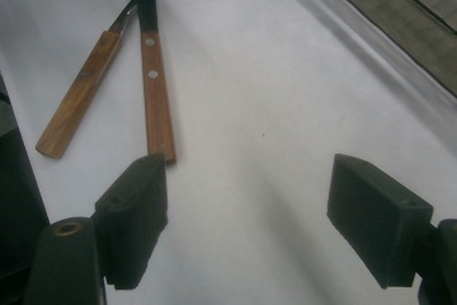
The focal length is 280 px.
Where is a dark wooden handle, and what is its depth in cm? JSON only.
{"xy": [57, 135], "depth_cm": 18.1}
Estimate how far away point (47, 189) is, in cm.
18.0
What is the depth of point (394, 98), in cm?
16.2
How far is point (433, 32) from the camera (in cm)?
14.3
